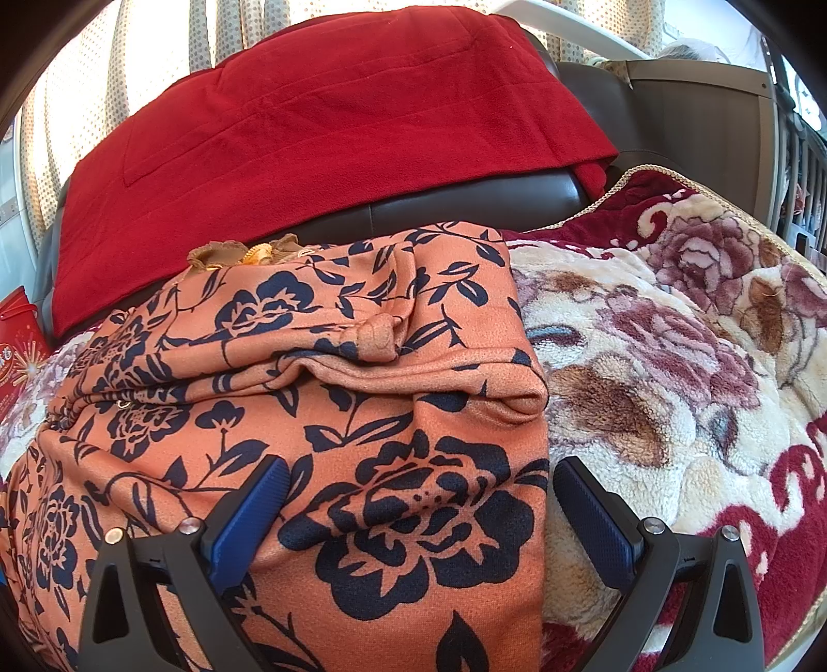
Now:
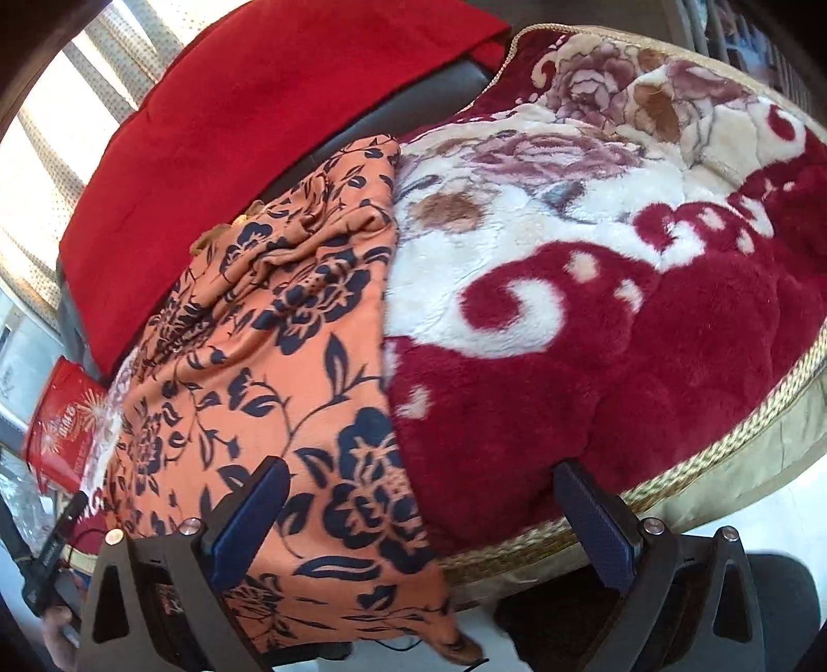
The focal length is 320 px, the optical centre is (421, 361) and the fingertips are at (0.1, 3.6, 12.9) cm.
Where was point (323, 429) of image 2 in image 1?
out of view
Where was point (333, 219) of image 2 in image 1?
[452, 356]
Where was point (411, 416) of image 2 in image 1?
out of view
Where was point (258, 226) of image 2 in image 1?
[294, 281]
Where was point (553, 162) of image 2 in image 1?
[700, 366]
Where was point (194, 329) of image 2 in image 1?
[153, 394]
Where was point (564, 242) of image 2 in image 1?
[735, 506]
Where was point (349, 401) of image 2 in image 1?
out of view
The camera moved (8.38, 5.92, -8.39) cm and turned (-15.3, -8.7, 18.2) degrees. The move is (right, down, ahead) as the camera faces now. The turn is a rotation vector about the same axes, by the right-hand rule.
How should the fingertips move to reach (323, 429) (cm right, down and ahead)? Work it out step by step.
Same point in image 1: out of view, so can't triangulate
Depth ≈ 14.4 cm
Right of the camera ≈ -4.6 cm
Down from the camera ≈ 3.2 cm
Offset = (right, down, depth) - fingertips = (-4.6, 3.2, 14.4) - (0.1, 3.6, 12.9) = (-4.7, -0.4, 1.5) cm
Between the fingers? no
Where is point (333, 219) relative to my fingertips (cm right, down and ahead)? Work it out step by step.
Same point in image 1: (452, 356)
Lens distortion: large, but it mostly cancels out here
With the camera's turn undone = (452, 356) rotated by (15.3, 8.7, -18.2) degrees = (487, 250)
Shift in x = 487 - 333 = 154 px
Pixels from centre = 487 - 421 = 66 px
Depth = (focal length × move right - pixels from centre × move ahead) / shift = (320 × 8.38 - 66 × (-8.39)) / 154 = (2681.6 - (-553.74)) / 154 = 3235.34 / 154 = 21.0 cm
Right of the camera ≈ -6.4 cm
Down from the camera ≈ -10.3 cm
Offset = (right, down, depth) - fingertips = (-6.4, -10.3, 21.0) - (0.1, 3.6, 12.9) = (-6.5, -13.9, 8.1) cm
Between the fingers? no
